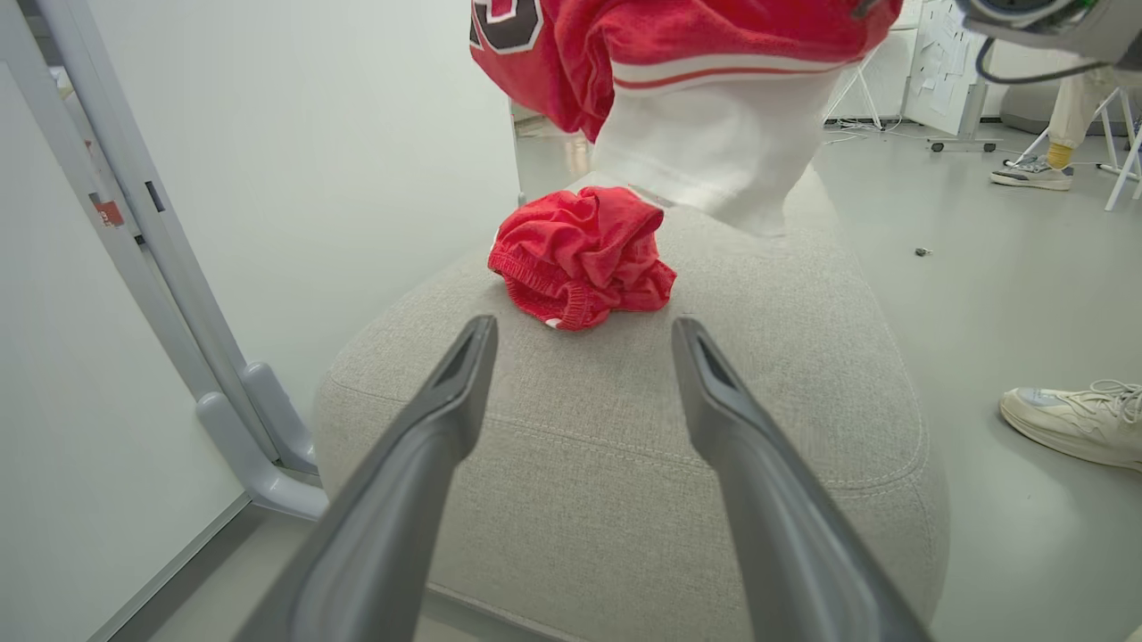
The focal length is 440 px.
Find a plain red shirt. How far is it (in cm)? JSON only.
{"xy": [580, 267], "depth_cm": 36.7}
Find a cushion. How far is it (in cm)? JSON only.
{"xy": [595, 387], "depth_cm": 33.6}
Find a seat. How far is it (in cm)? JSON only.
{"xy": [624, 464], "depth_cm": 30.2}
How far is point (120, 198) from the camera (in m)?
0.45
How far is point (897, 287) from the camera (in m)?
1.16
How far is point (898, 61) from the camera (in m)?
2.62
